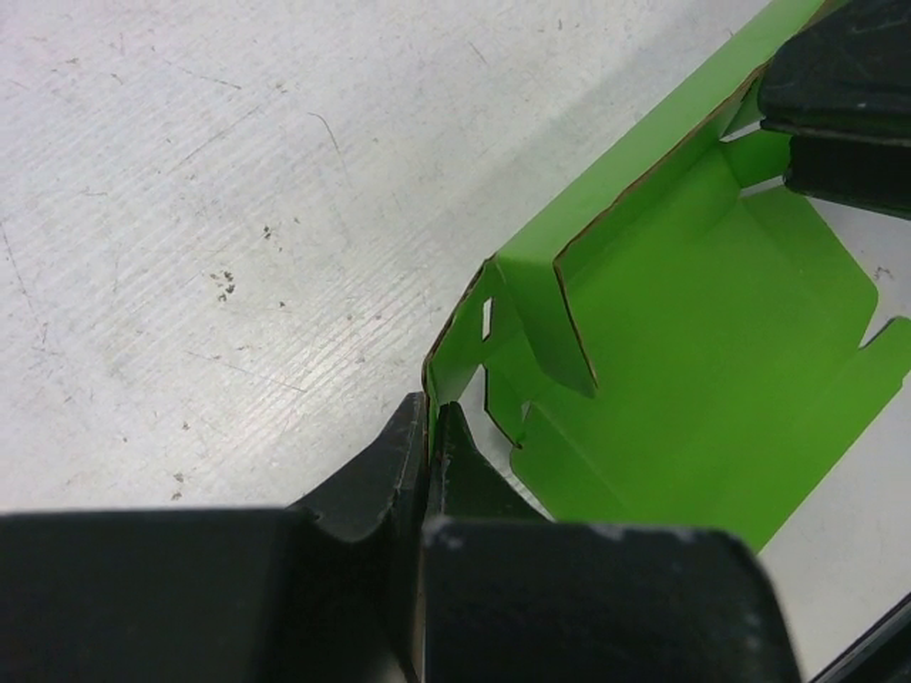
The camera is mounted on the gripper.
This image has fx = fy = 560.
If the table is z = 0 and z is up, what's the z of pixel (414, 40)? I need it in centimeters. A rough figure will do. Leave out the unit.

0

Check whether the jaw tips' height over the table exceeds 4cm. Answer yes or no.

yes

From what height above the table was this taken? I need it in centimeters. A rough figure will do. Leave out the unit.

22

